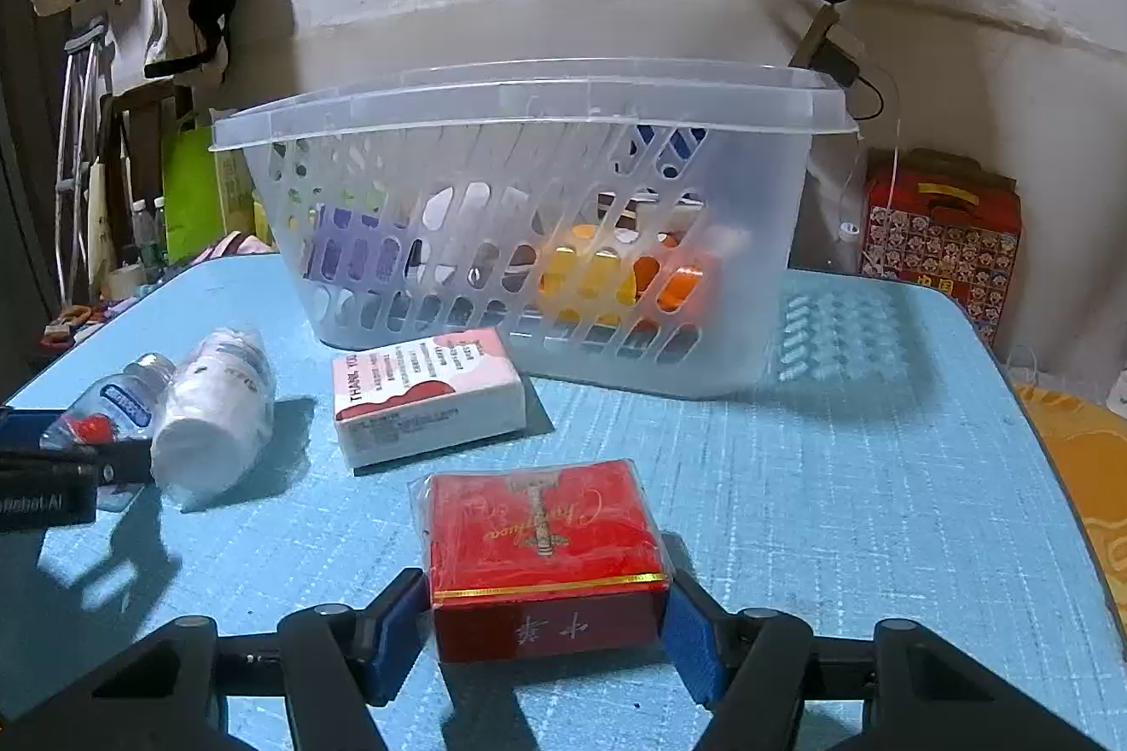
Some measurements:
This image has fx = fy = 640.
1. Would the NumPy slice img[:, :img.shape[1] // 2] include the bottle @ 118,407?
Yes
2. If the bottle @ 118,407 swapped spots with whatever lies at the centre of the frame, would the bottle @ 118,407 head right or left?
Right
